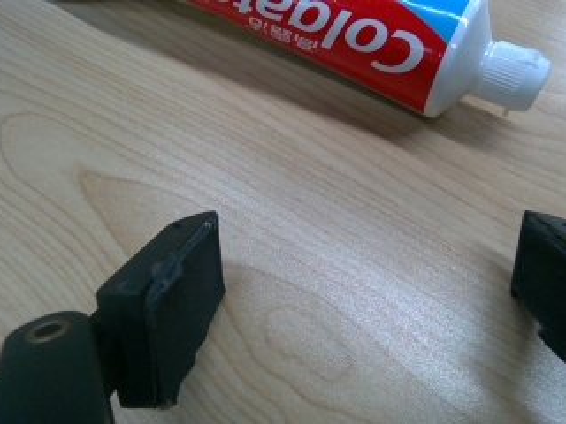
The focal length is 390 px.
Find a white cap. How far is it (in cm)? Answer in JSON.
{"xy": [515, 69], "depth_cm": 10.9}
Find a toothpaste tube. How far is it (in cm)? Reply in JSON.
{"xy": [413, 48], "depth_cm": 10.6}
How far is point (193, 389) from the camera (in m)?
0.093
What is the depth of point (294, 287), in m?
0.105
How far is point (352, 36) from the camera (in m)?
0.111
